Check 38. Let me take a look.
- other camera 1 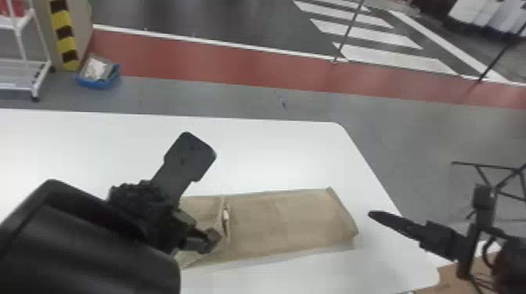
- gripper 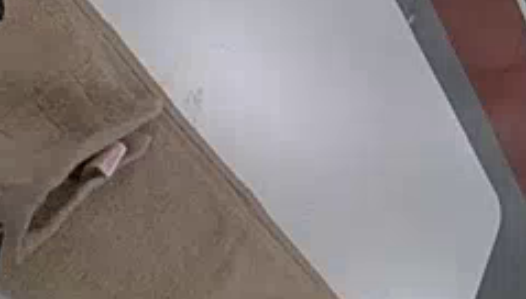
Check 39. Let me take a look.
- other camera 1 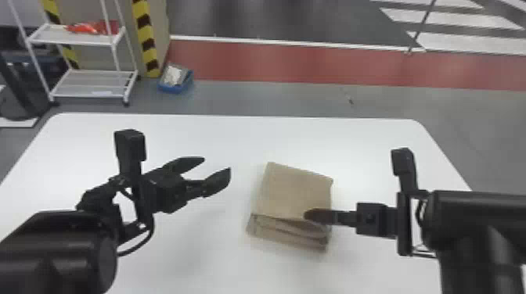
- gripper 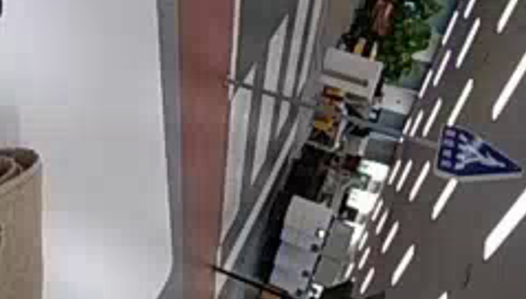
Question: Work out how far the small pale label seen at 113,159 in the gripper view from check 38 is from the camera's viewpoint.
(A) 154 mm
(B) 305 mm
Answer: (B) 305 mm

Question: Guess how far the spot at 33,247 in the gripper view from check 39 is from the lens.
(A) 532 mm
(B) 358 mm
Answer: (B) 358 mm

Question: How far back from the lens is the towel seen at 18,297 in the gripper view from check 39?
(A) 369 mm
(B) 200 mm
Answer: (A) 369 mm

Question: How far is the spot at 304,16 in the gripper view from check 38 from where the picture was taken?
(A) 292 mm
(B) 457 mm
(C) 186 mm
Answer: (B) 457 mm

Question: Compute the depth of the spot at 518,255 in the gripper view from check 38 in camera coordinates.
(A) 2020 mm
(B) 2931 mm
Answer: (B) 2931 mm

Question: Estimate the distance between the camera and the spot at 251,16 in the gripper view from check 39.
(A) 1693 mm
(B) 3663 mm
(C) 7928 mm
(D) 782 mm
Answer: (B) 3663 mm

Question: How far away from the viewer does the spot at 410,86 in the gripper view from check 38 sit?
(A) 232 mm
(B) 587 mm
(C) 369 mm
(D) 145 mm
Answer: (B) 587 mm

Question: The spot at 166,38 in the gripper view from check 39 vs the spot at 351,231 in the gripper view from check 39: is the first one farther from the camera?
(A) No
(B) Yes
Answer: (A) No

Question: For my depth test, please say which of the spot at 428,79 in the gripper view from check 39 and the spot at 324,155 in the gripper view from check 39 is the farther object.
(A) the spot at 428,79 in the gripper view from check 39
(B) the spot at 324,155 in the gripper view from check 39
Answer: (A) the spot at 428,79 in the gripper view from check 39

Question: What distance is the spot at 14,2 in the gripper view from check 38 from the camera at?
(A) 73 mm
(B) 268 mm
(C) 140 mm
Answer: (B) 268 mm

